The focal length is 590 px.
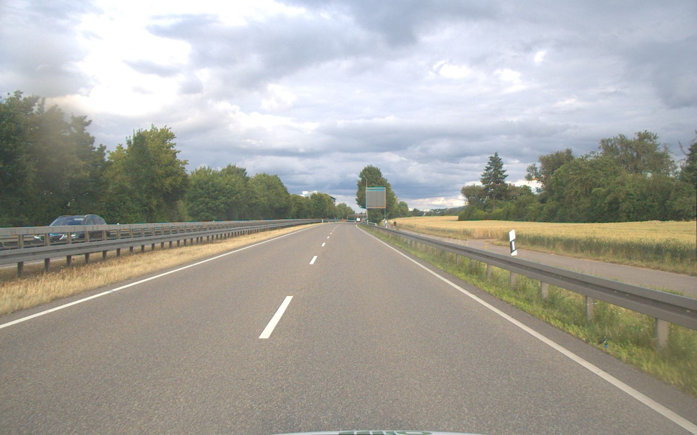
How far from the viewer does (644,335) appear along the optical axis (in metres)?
7.43

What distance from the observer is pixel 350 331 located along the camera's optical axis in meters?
7.91

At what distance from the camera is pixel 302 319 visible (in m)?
8.90

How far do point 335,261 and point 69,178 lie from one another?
28.6m

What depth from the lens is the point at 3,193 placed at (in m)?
35.6

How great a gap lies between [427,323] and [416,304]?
197cm

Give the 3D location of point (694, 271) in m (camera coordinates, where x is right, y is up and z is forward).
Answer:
(11.16, -1.80, 19.21)

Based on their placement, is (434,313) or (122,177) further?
(122,177)

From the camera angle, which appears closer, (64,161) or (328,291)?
(328,291)

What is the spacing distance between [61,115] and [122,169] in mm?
18440

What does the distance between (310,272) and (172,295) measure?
5646 mm

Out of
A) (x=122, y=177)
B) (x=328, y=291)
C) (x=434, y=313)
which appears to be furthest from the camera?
(x=122, y=177)

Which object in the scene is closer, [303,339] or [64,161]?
[303,339]

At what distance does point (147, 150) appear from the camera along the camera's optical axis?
191ft

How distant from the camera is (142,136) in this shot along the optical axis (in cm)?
5715

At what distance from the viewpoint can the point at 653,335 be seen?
713 centimetres

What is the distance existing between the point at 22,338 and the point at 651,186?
74897 mm

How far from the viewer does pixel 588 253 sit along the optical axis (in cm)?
2916

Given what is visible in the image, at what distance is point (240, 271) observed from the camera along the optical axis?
54.5 ft

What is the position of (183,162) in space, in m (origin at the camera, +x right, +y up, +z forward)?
(-18.58, 5.33, 63.79)

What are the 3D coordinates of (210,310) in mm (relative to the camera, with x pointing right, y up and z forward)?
(-2344, -1497, 9541)

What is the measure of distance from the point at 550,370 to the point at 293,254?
18.7 m

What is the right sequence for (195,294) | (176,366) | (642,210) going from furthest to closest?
(642,210) > (195,294) > (176,366)
